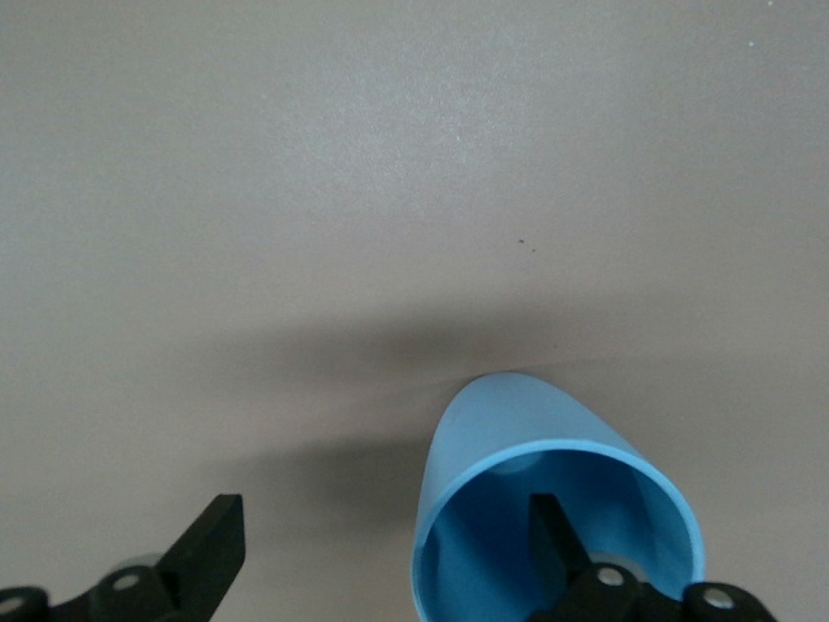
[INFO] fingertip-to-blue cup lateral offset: Right 4 cm.
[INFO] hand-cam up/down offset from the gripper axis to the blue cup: Up 3 cm.
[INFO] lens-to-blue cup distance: 14 cm.
